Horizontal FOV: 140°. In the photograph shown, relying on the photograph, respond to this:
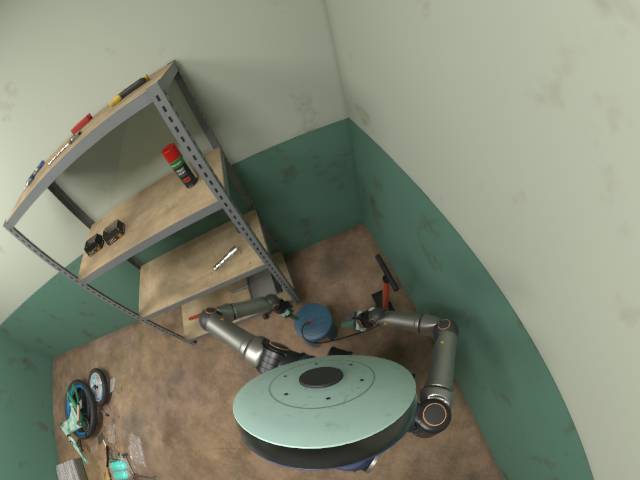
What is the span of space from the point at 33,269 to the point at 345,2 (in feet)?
7.808

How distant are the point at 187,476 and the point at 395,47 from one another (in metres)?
2.483

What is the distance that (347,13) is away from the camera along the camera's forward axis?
0.692m

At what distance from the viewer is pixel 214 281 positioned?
1.263 meters

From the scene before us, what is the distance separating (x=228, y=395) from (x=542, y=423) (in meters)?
1.677

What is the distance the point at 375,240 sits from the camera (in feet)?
6.086

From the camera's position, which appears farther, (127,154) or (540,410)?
(127,154)

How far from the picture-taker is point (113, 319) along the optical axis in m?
1.745

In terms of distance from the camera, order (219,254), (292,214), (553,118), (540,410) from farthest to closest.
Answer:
(292,214) → (219,254) → (540,410) → (553,118)

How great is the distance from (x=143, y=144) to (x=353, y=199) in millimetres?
1310

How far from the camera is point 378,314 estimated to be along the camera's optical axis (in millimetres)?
926

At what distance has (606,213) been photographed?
235 millimetres

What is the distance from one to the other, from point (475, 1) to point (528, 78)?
176 millimetres

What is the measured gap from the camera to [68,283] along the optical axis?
49.85 inches

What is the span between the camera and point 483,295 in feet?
2.363

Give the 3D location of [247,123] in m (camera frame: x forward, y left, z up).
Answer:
(1.098, 0.335, 0.538)

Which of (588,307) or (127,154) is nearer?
(588,307)

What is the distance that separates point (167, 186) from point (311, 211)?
91.3 cm

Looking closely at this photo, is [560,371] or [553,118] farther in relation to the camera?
[560,371]

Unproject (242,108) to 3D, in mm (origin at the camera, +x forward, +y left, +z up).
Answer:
(1033, 345, 586)

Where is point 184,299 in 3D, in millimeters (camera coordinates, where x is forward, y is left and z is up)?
(1241, 720, -316)

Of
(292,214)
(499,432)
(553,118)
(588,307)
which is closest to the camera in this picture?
(553,118)

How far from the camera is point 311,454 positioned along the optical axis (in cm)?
22.0
